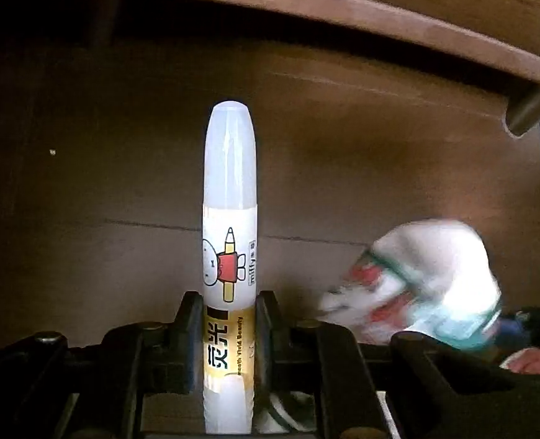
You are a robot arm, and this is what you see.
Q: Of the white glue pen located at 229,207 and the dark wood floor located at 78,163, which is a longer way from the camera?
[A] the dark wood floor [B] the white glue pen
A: A
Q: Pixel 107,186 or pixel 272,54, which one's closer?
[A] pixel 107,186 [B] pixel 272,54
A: A
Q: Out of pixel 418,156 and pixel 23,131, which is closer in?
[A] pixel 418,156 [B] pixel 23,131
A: B
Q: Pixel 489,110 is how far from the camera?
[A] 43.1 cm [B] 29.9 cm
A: A
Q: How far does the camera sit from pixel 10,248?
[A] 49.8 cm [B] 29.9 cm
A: B
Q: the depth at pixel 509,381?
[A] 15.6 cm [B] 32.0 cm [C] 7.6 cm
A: C
